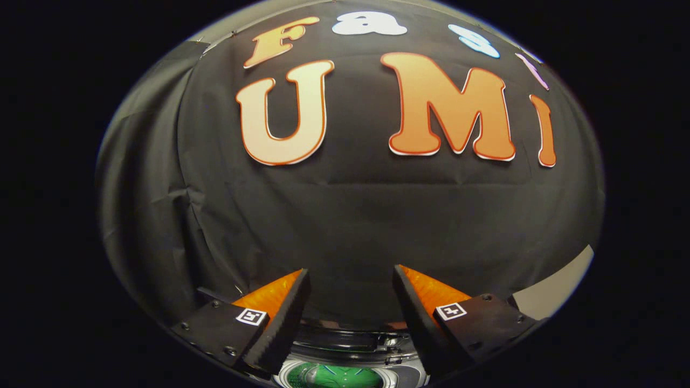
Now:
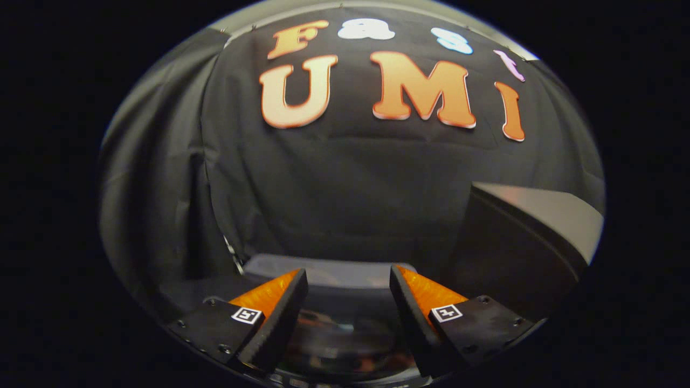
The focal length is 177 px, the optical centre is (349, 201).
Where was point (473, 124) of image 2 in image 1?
[512, 155]
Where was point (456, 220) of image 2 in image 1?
[477, 263]
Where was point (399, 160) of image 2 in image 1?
[422, 209]
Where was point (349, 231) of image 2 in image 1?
[361, 280]
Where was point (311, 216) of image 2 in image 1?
[317, 265]
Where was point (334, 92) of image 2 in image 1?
[332, 115]
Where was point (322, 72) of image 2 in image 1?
[313, 85]
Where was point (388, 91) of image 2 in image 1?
[410, 113]
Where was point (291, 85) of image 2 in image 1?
[275, 106]
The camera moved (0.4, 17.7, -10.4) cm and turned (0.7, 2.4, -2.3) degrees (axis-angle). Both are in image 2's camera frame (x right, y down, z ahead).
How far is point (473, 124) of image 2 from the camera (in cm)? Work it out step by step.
Match in image 1: (512, 155)
Lens distortion: too large to triangulate
Estimated depth: about 42.2 cm
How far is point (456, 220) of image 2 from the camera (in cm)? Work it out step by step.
Match in image 1: (477, 263)
Lens distortion: too large to triangulate
Estimated depth: about 54.5 cm
